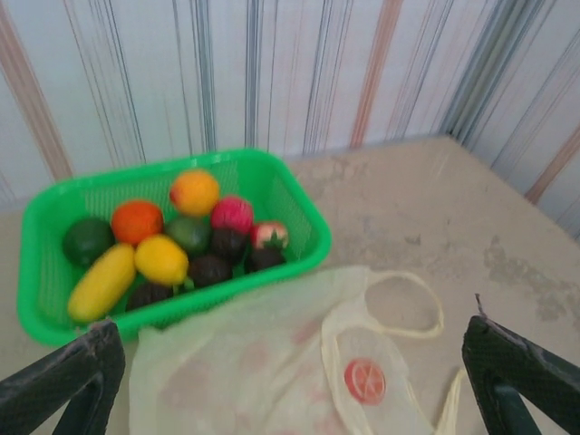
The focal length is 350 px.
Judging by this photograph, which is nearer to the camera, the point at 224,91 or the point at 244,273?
the point at 244,273

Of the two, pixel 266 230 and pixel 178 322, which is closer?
pixel 178 322

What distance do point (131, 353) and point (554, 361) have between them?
0.469 m

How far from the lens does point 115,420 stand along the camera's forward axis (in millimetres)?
388

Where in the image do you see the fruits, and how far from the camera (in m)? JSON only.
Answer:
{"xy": [172, 245], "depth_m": 0.491}

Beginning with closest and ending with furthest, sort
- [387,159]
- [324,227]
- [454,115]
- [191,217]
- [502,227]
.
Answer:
[324,227]
[191,217]
[502,227]
[387,159]
[454,115]

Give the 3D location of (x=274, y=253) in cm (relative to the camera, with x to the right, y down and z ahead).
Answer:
(-1.8, 5.5, 50.9)

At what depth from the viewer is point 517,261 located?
610mm

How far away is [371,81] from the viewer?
2.439 feet

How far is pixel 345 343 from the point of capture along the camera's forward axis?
469 millimetres

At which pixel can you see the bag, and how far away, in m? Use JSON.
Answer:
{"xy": [236, 362], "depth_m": 0.444}

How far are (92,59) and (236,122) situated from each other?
0.261 meters

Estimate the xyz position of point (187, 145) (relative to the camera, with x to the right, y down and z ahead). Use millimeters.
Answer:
(-192, -135, 682)

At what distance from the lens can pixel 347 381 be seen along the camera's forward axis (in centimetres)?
44.1

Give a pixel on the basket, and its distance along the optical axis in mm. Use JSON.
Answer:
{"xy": [313, 222], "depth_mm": 503}

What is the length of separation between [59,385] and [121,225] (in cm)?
47.2

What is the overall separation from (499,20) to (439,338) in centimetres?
68.3

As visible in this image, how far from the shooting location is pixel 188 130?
0.660 meters

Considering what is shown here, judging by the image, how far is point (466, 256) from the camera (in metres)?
0.607

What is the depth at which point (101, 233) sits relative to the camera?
1.638ft
